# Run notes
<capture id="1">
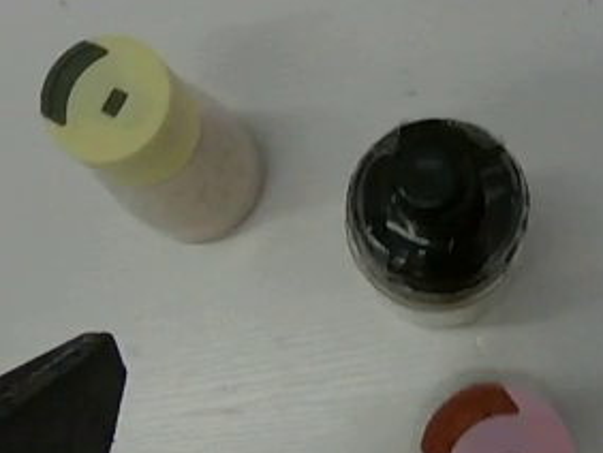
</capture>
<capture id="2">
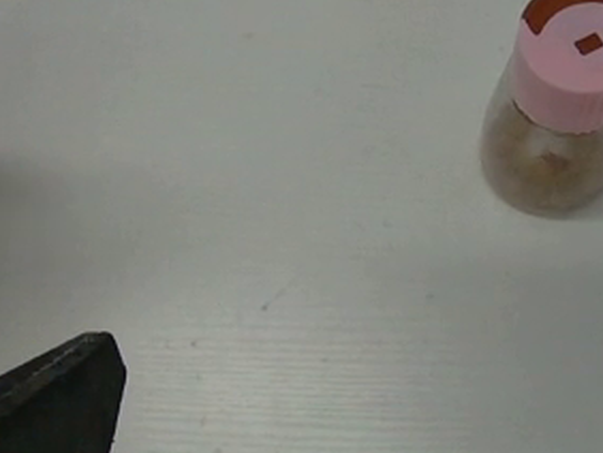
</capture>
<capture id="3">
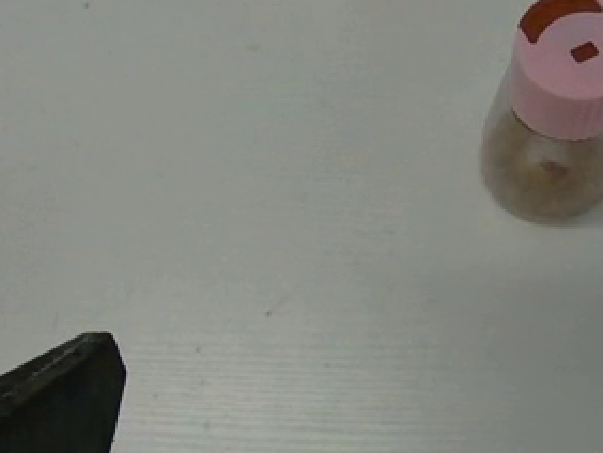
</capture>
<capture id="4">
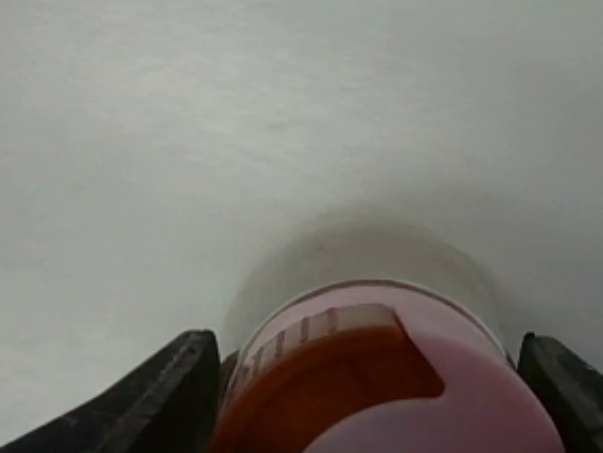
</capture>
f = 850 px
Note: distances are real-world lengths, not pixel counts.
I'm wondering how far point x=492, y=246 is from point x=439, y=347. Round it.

Approximately 11 cm

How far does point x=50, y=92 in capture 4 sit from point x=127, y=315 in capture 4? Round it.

Approximately 6 cm

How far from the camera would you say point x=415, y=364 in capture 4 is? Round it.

Approximately 10 cm

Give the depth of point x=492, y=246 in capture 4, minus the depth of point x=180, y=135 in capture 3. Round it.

-22 cm

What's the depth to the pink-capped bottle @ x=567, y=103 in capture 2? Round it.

Approximately 29 cm

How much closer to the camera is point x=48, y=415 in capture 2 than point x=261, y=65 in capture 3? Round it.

31 cm

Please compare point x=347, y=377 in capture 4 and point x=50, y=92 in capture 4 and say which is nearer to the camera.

Point x=347, y=377 in capture 4

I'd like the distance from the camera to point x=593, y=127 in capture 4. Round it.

Approximately 20 cm

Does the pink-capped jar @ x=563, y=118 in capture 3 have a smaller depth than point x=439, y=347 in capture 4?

No

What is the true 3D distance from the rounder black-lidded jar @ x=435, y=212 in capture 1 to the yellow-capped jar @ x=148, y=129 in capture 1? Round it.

Approximately 10 cm

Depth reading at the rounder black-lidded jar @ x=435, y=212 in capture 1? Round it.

Approximately 24 cm

